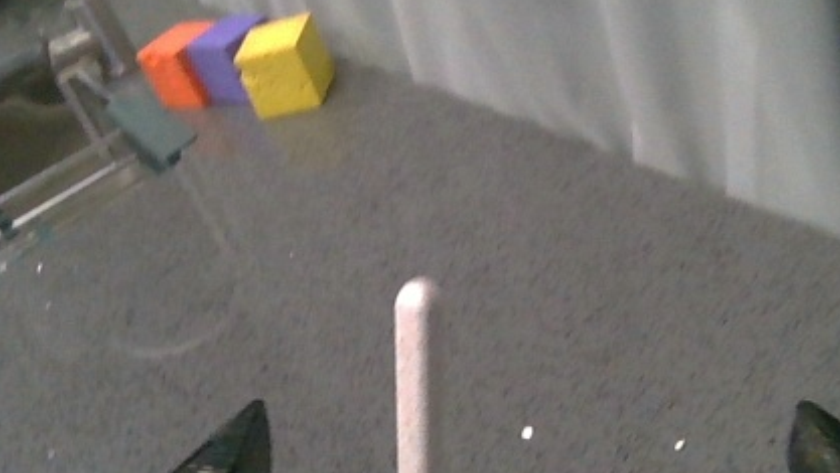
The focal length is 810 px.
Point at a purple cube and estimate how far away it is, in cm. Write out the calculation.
Position in the image: (228, 53)
Edge pixels: (209, 104), (229, 14)
Size in pixels = √((229 - 209)² + (104 - 14)²) = 92 px
Physical size ≈ 8.4 cm
Depth = focal length × physical size / size in pixels = 810 × 8.4 / 92 = 74.0 cm
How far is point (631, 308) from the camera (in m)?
0.41
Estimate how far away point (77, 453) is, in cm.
44.0
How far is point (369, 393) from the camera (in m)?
0.41
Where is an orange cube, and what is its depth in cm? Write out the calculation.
Position in the image: (172, 65)
Edge pixels: (171, 107), (175, 25)
Size in pixels = √((175 - 171)² + (107 - 25)²) = 82 px
Physical size ≈ 7.6 cm
Depth = focal length × physical size / size in pixels = 810 × 7.6 / 82 = 75.1 cm
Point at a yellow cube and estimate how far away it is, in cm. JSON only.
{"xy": [285, 69], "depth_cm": 66.0}
